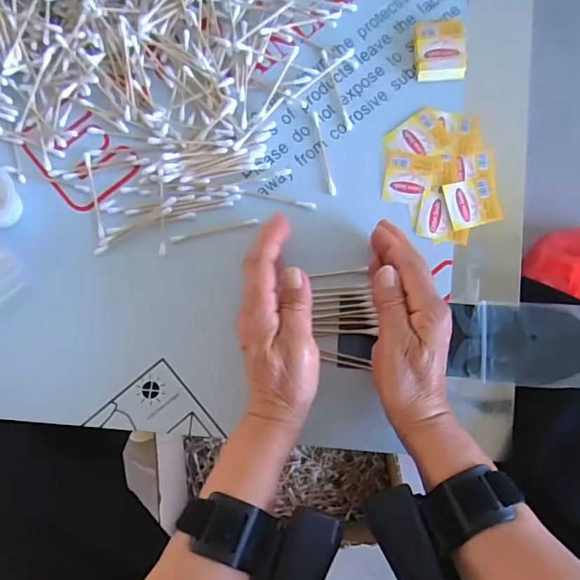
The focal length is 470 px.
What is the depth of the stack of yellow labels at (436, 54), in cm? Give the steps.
Endpoints: (439, 20), (439, 81)
Actual span ≈ 5.2 cm
Span in the image = 81 − 20 = 61 px
Distance from the camera = focal length × actual span ÷ span in the image = 470 × 5.2 ÷ 61 = 40.1 cm
